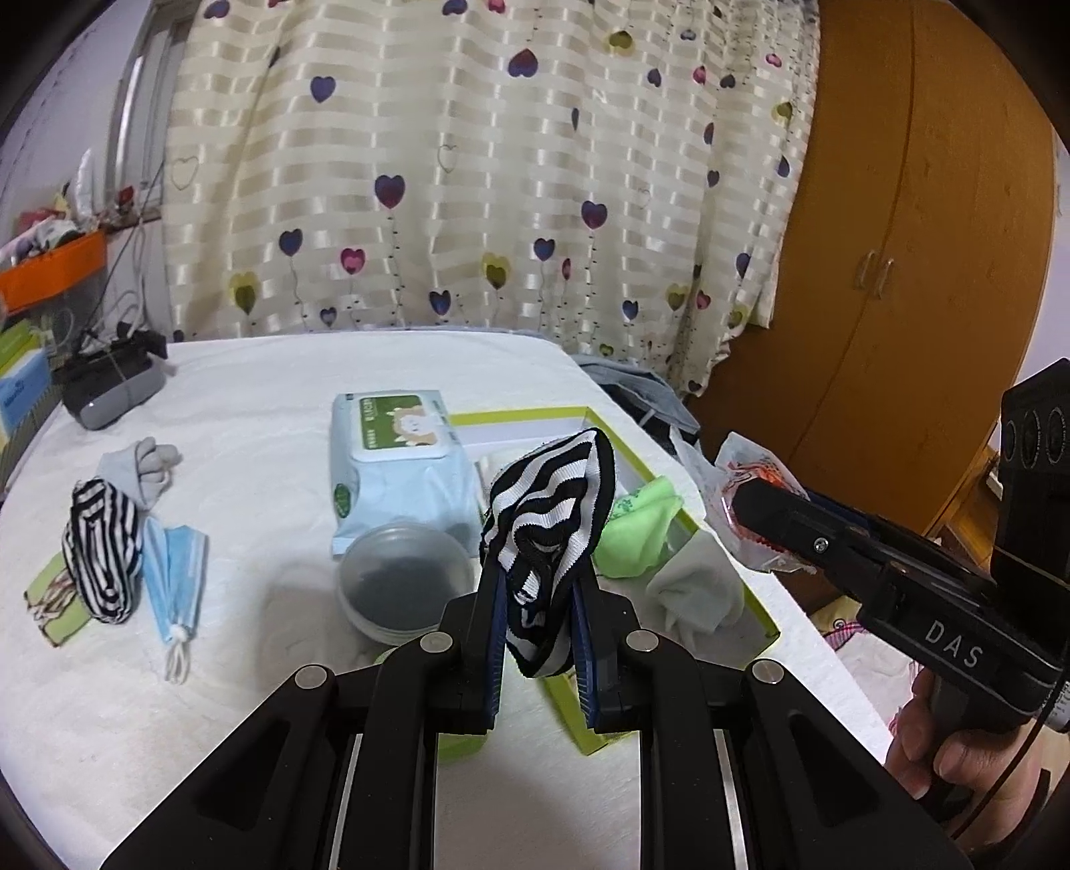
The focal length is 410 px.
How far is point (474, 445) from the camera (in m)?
0.37
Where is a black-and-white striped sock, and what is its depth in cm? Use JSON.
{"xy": [552, 502], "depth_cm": 11.1}
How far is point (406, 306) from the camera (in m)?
0.73
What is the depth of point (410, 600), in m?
0.18
